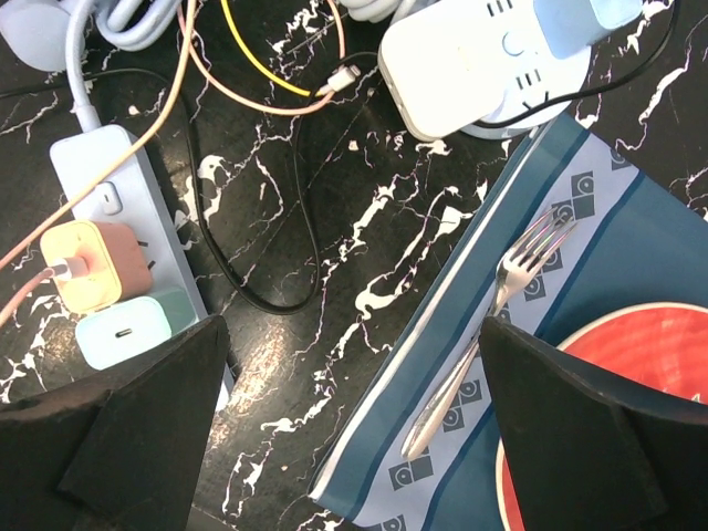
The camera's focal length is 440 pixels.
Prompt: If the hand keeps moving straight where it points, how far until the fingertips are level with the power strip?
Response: About 105 millimeters along the axis.

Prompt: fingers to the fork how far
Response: It's 187 millimeters.

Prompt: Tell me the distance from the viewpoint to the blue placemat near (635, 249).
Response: Somewhere near 301 millimeters.

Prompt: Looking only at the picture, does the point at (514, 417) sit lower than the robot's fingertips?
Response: Yes.

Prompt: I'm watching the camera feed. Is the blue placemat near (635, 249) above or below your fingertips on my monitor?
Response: The blue placemat near (635, 249) appears above the fingertips in the image.

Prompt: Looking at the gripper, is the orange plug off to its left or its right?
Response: I'd say left.

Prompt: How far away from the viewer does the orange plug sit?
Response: 203 millimeters.

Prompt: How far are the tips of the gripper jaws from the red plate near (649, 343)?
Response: I estimate 247 millimeters.

